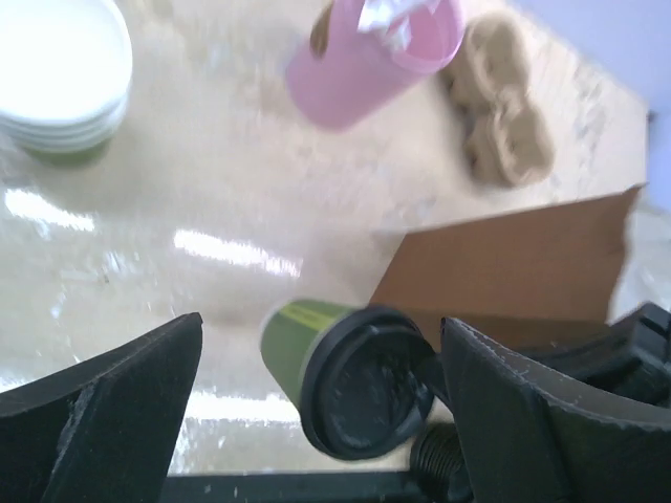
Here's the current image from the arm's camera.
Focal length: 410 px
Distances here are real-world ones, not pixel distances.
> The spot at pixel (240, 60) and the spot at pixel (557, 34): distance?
582 millimeters
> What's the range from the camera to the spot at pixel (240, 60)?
424 millimeters
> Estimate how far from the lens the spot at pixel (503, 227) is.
368 millimeters
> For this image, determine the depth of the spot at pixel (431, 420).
500 millimeters
